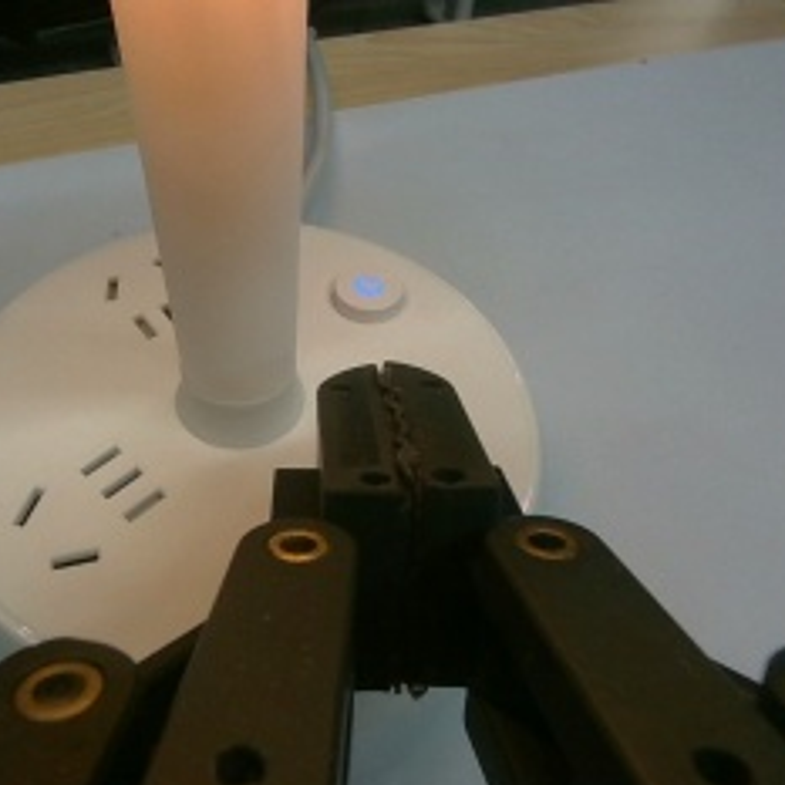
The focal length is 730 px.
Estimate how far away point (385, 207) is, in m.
0.231
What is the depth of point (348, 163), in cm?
24.6
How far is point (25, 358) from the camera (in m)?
0.148
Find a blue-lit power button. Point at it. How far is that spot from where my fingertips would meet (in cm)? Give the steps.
Where the fingertips would meet: pixel (372, 453), depth ≈ 11.4 cm
Blue-lit power button: pixel (365, 294), depth ≈ 15.6 cm
Ahead = object depth - fingertip depth = 15.6 - 11.4 = 4.2 cm
Right of the fingertips ≈ 0.2 cm
Down from the fingertips ≈ -3.1 cm
Distance = sqrt(ahead^2 + right^2 + down^2) = sqrt(4.2^2 + 0.2^2 + (-3.1)^2) = 5.2 cm
